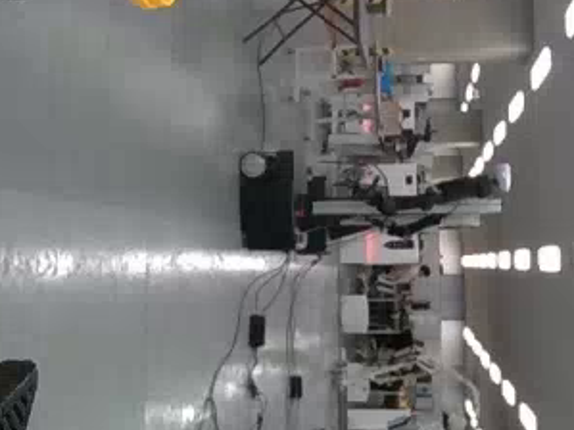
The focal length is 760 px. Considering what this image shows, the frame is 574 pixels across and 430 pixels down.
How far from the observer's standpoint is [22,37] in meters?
2.06

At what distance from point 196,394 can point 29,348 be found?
1623 millimetres

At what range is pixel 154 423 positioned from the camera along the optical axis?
120.36 inches

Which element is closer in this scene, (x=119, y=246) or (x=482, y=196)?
(x=119, y=246)

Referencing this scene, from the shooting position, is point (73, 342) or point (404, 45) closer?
point (73, 342)

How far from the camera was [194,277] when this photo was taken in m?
3.61

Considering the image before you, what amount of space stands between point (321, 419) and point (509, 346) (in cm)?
237.6

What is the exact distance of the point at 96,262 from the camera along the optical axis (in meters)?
2.52

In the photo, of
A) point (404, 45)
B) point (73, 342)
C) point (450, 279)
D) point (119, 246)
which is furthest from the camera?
point (450, 279)

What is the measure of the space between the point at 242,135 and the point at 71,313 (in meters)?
2.39

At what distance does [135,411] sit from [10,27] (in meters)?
1.49

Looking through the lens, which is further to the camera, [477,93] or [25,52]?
[477,93]

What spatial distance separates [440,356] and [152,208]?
6.26 metres

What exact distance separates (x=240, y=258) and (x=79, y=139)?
2234 mm

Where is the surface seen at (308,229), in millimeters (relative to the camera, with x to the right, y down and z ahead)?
(135, 86, 4695)

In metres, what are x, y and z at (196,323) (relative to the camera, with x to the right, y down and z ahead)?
(-0.420, 0.510, 3.636)

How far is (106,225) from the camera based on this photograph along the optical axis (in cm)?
261.6

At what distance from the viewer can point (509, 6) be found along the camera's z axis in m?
7.49

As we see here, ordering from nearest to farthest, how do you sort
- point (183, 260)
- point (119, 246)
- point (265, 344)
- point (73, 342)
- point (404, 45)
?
point (73, 342) < point (119, 246) < point (183, 260) < point (265, 344) < point (404, 45)

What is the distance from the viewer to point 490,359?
867.0 cm

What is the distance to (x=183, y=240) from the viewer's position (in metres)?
3.44

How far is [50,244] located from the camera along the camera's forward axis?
2.22 metres

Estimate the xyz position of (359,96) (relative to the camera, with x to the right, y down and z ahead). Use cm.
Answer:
(71.0, -114.7, 726.3)
